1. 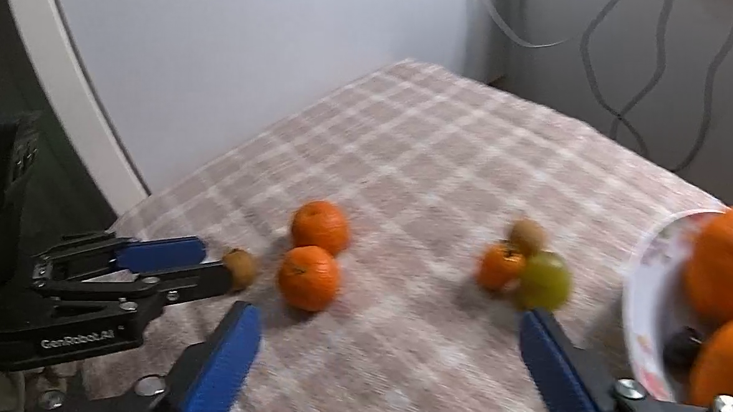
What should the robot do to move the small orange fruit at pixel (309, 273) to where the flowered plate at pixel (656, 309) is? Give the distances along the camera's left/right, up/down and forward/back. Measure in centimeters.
19.5 cm to the right; 2.1 cm down; 3.8 cm back.

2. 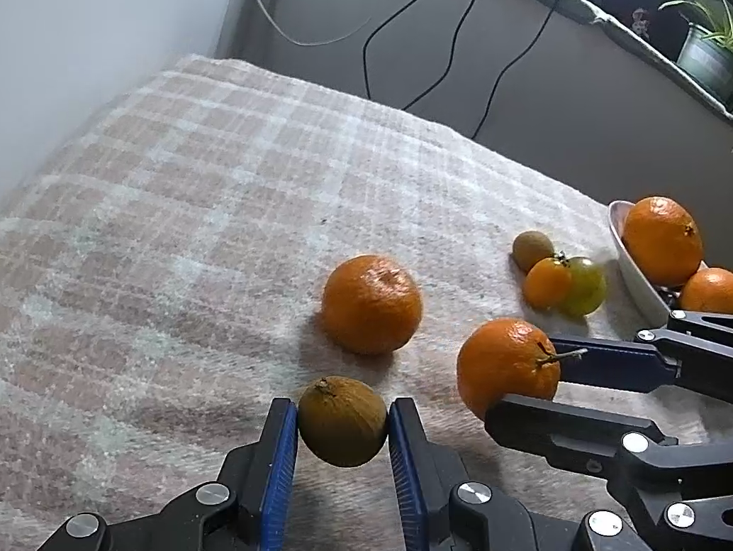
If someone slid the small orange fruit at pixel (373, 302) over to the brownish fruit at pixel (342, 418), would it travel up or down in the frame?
Down.

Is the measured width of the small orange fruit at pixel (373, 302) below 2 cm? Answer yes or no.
No.

